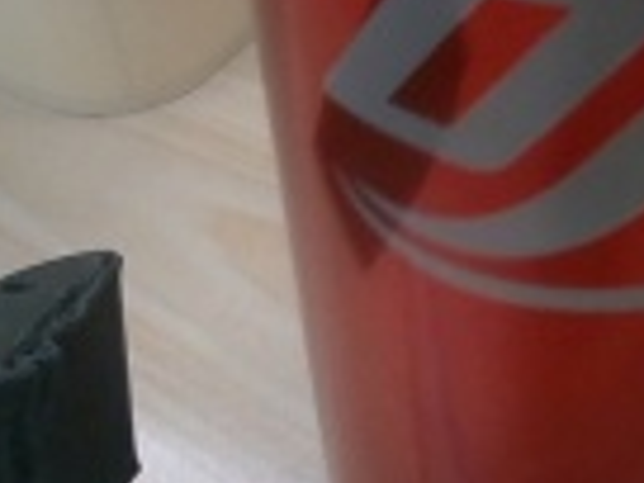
- Which object lies further away from the lens, the spot at pixel (220, 92) or the spot at pixel (471, 229)?
- the spot at pixel (220, 92)
- The red can at (641, 139) is how far from the camera, in inches?
- ~2.6 inches
- Compute the depth of the spot at pixel (570, 30) in camera coordinates. (in inches)
- ~2.4 inches
- How far does the camera sit from the spot at pixel (414, 191), in inches?
- ~3.0 inches
- How far from the camera would you say the spot at pixel (295, 362) is, in inches?
- ~7.0 inches
- The spot at pixel (258, 172) and the spot at pixel (527, 40): which of them is farther from the lens?
- the spot at pixel (258, 172)
- how far is it the spot at pixel (570, 30) to the spot at pixel (414, 191)
(in inches)
- ~0.7 inches
